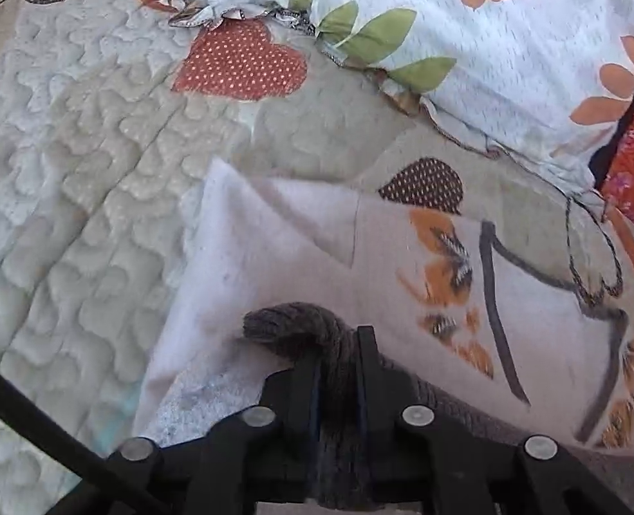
- Give a pixel on a quilted bed cover, and its distance along the optical axis in cm. It may not be in the frame, in which case answer 'None'.
- column 22, row 163, 15.2 centimetres
- distance from the grey ribbed hem @ column 293, row 325 to point column 77, row 119? It may not be in the frame, in which case answer 'None'.
- 15.9 centimetres
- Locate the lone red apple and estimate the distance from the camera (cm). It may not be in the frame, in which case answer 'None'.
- None
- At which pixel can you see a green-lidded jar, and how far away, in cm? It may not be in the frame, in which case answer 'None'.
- None
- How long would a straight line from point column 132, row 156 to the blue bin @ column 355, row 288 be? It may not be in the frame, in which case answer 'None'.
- None
